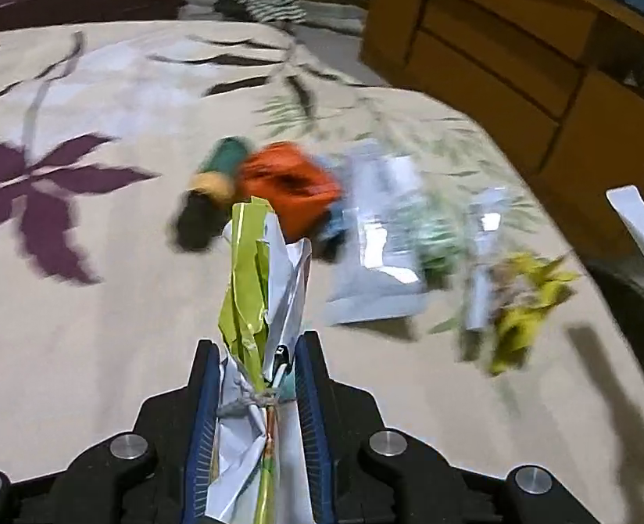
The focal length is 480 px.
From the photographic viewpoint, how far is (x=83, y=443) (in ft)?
0.47

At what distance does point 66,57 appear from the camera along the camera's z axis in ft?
1.20

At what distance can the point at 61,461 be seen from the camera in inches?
5.36

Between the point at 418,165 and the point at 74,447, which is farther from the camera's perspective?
the point at 418,165

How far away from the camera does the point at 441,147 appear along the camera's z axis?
33.7 centimetres

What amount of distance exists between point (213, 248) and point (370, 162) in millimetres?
90

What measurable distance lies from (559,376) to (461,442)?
2.77 inches

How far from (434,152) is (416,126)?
3.7cm

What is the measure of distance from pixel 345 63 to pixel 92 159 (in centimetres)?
185.6

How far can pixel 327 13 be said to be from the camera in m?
2.10

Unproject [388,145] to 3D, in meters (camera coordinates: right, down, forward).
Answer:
(0.047, -0.079, 0.323)

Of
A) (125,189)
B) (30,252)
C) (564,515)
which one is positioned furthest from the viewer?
(125,189)

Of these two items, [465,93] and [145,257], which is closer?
[145,257]

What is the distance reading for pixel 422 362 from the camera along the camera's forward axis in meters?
0.20

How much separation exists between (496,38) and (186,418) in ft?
5.13

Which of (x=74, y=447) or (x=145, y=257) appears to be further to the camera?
(x=145, y=257)

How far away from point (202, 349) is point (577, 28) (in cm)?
136.4

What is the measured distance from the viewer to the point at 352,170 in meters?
0.24

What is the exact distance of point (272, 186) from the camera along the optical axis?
219 millimetres

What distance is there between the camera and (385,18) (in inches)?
68.11

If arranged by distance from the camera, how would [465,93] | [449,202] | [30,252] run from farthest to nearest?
[465,93]
[449,202]
[30,252]

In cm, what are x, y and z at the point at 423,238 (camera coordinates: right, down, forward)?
(4.7, -1.0, 22.0)

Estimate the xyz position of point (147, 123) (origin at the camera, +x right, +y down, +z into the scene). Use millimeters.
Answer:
(-110, -88, 283)
